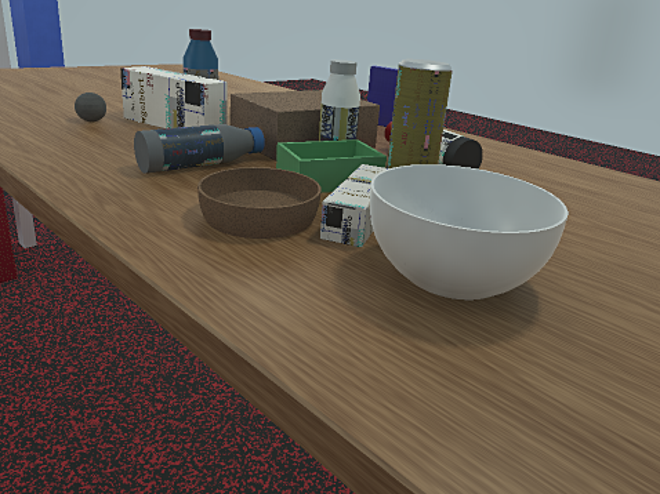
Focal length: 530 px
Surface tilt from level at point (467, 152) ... 90 deg
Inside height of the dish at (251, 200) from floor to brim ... 22 mm
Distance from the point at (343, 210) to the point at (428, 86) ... 167 mm
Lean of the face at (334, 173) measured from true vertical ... 0 deg
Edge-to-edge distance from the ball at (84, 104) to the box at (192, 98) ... 26 mm
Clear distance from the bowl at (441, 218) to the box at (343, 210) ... 11 mm
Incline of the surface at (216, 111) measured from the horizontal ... 90 deg
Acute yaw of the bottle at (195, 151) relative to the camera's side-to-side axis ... 38 deg
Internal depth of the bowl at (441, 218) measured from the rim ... 61 mm
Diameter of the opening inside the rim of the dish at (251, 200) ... 100 mm
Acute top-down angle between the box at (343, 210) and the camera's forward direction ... 17 deg
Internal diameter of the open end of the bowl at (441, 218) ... 131 mm
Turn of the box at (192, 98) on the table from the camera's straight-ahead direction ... 61 deg
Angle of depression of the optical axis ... 26 deg
